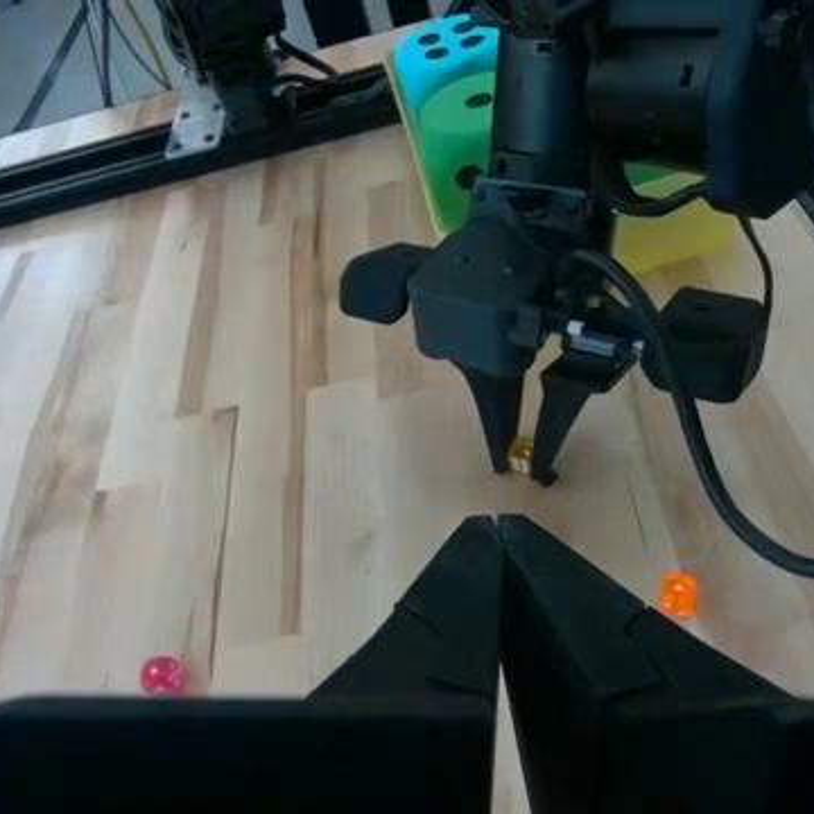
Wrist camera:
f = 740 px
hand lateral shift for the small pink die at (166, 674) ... left by 13.4cm
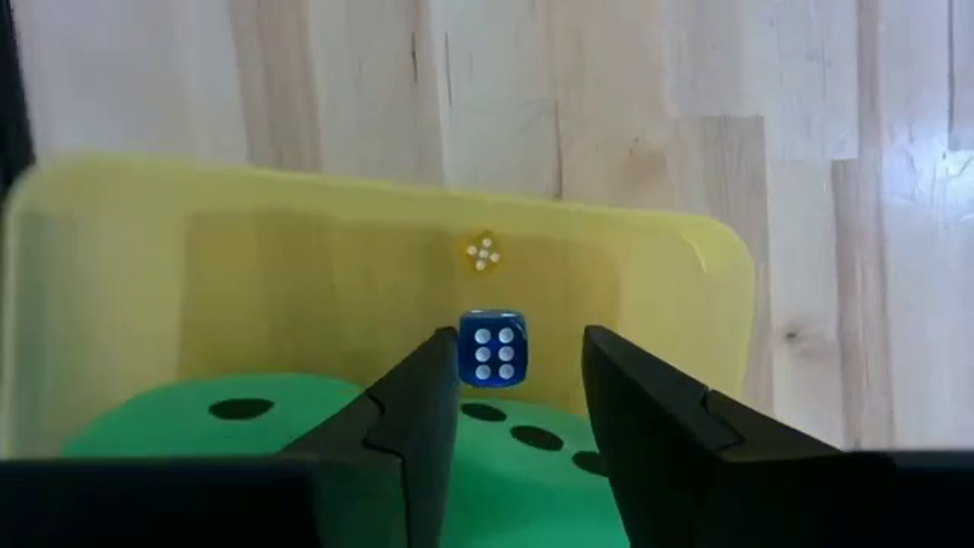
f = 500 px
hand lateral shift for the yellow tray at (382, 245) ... left by 5.0cm
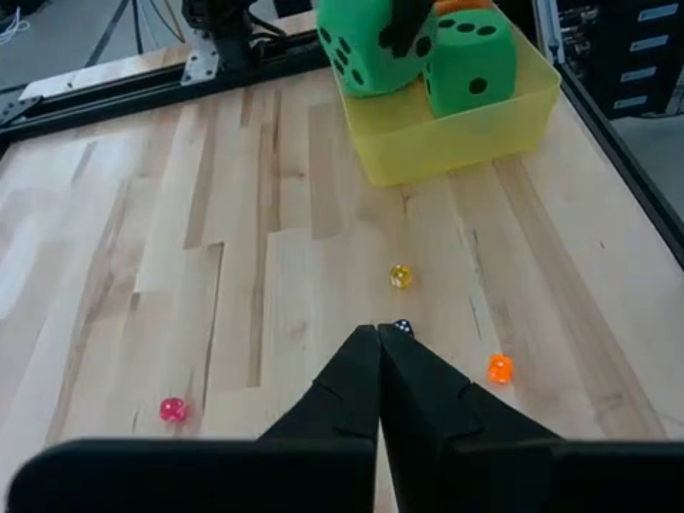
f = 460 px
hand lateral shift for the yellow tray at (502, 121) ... right by 13.5cm
